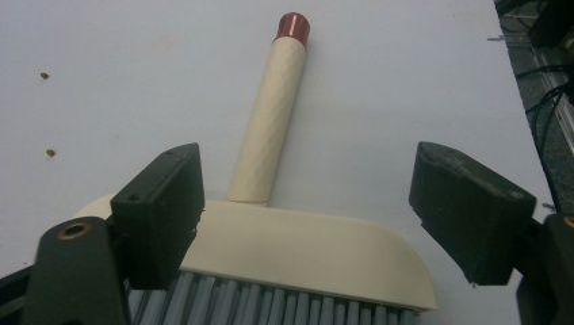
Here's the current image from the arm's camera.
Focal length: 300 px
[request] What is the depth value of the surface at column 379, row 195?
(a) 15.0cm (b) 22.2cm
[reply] a
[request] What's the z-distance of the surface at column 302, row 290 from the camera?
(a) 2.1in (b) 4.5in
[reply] b
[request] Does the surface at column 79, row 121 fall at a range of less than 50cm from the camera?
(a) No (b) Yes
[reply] b
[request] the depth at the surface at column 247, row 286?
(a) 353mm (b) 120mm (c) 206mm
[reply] b
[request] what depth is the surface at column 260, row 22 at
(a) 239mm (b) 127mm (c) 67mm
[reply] a
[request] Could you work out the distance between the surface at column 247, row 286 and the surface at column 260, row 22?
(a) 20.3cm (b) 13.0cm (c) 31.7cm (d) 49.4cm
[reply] a
